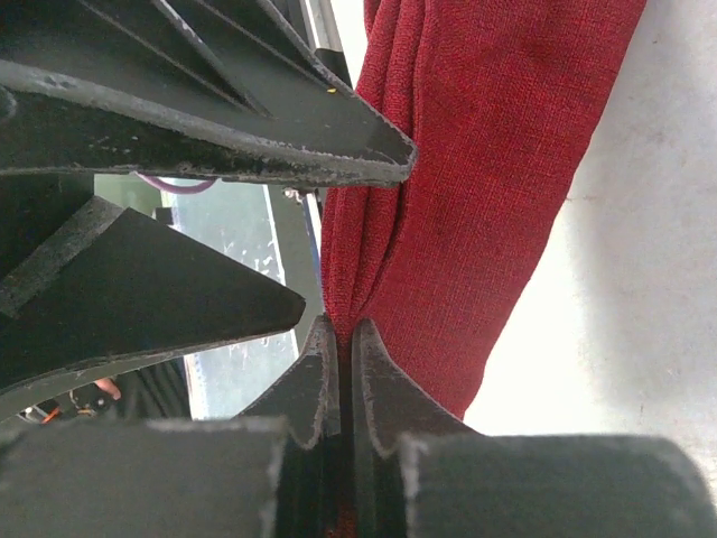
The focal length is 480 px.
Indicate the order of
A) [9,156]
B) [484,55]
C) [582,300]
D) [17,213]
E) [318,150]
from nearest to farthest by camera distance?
[9,156]
[318,150]
[17,213]
[484,55]
[582,300]

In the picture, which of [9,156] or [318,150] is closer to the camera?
[9,156]

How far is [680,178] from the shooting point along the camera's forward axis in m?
0.151

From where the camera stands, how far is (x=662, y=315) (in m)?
0.158

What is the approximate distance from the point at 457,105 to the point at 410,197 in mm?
33

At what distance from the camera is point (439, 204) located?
0.149 metres

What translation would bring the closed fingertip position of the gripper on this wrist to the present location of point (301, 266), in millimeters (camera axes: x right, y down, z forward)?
(-41, -19, 226)

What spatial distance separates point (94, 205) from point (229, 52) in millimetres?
90

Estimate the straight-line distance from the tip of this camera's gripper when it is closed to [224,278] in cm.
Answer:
4.3

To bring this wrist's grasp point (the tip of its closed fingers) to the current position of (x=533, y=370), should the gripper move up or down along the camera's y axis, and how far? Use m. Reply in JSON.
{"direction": "down", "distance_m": 0.025}

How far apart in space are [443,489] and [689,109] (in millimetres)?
163

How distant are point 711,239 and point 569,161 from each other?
47mm

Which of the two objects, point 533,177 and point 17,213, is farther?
point 533,177

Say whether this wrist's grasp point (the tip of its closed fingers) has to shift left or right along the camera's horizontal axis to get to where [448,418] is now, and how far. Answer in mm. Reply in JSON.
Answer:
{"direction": "right", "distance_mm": 18}

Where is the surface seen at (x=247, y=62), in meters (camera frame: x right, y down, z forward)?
(-0.022, -0.040, 0.093)

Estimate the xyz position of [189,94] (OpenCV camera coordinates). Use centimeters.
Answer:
(-2.8, -2.9, 7.9)

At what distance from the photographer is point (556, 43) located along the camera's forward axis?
6.02 inches

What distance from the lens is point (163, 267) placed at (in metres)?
0.151

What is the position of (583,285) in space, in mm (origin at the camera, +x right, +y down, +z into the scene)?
(84, 6, 181)

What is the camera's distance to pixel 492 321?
16.1 cm

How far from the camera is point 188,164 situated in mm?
81

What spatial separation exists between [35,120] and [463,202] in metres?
0.116

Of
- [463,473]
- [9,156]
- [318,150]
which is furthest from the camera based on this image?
[318,150]

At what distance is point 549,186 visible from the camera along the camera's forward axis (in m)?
0.159

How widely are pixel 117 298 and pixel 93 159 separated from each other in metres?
0.077

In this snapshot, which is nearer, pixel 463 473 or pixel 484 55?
pixel 463 473

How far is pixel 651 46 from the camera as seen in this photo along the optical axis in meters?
0.155
